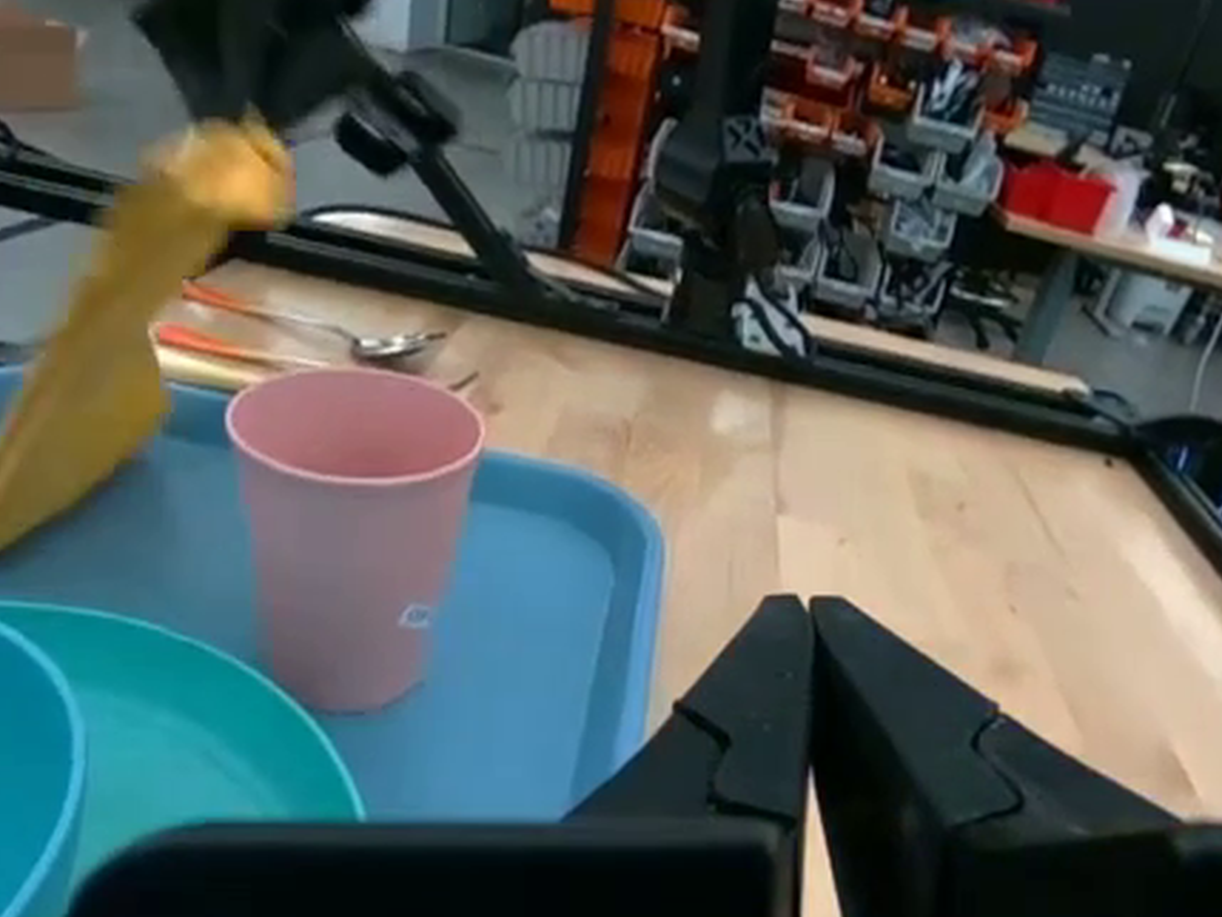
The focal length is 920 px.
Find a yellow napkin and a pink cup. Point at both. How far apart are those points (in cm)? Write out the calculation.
Yellow napkin: pixel (89, 408), depth: about 36.5 cm
Pink cup: pixel (360, 439), depth: about 34.1 cm
Offset across the image: about 11.9 cm
Depth offset = 36.5 - 34.1 = 2.4 cm
Total distance = sqrt(offset across the image^2 + depth offset^2) = sqrt(11.9^2 + 2.4^2) = 12.1 cm
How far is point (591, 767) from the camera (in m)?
0.330
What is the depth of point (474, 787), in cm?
32.2
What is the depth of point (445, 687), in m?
0.359
